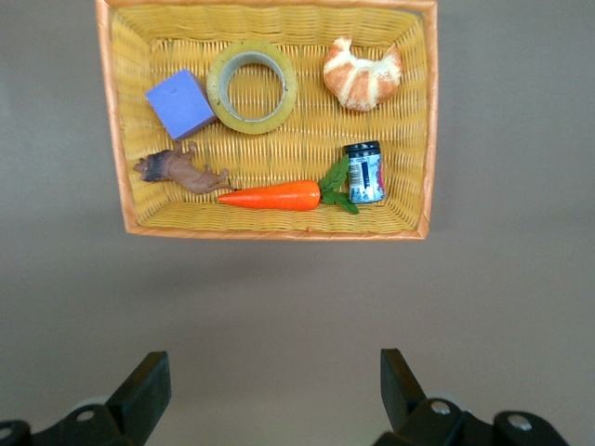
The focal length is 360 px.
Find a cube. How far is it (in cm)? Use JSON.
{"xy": [178, 99], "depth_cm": 42.9}
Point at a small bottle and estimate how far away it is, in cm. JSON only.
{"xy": [366, 188], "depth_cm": 46.9}
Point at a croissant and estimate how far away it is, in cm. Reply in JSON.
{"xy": [363, 83], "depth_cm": 44.0}
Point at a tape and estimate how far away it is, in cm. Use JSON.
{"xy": [243, 53], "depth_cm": 43.2}
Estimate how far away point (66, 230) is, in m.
0.528
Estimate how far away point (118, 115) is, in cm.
43.1
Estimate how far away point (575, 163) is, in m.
0.509
